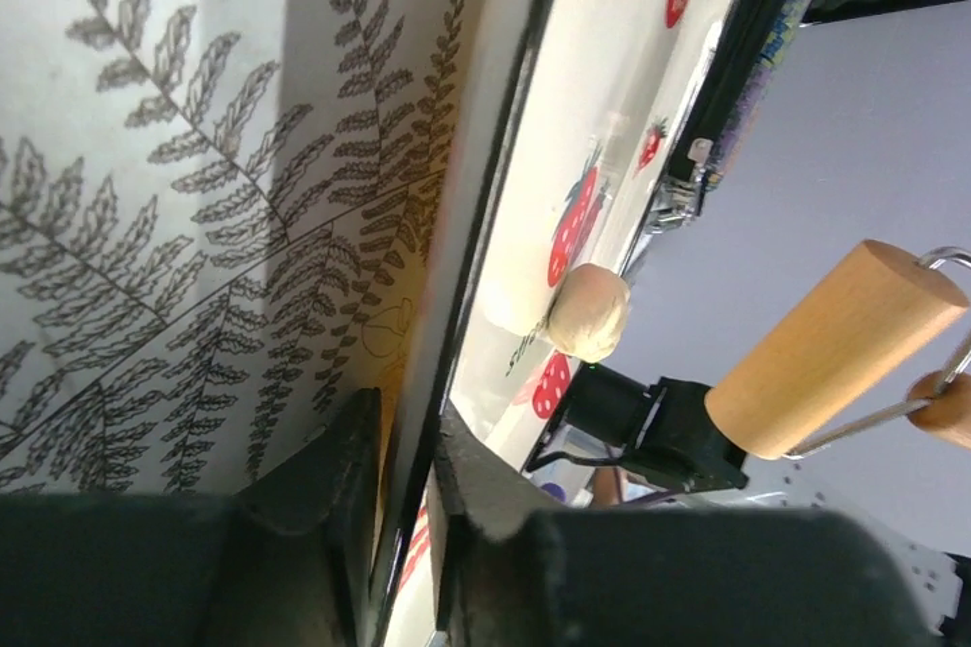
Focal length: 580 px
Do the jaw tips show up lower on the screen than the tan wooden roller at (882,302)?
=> Yes.
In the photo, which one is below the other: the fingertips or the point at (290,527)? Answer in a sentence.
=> In the photo, the point at (290,527) is below the fingertips.
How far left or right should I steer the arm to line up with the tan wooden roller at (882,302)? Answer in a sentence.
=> Relative to the jaws, the side-to-side position of the tan wooden roller at (882,302) is 17.2 centimetres right.
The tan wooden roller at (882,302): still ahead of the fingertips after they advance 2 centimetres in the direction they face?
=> yes
